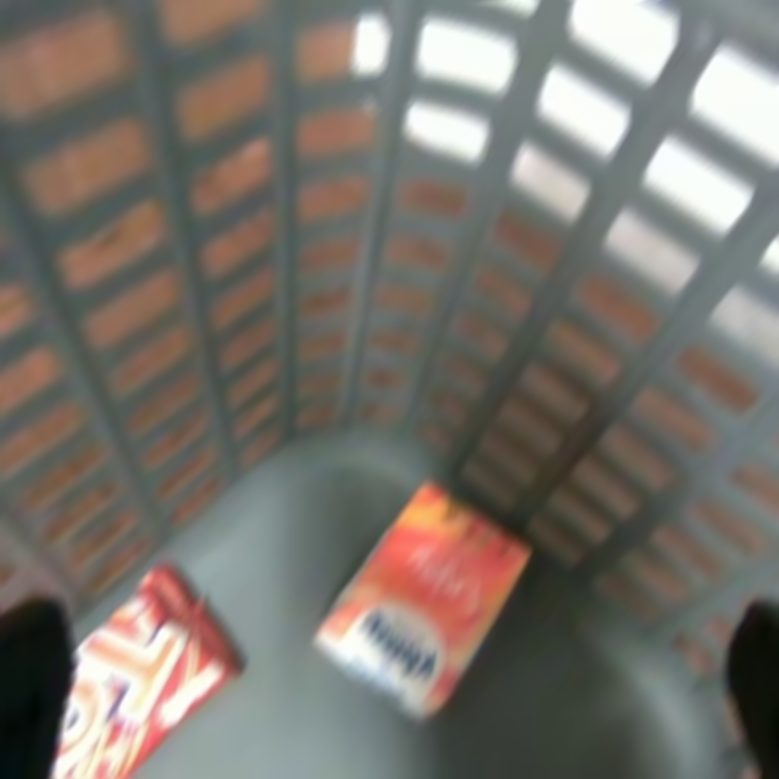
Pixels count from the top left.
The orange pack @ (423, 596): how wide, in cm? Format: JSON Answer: {"value_cm": 5.5}
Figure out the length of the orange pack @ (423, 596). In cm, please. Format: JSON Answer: {"value_cm": 7.9}
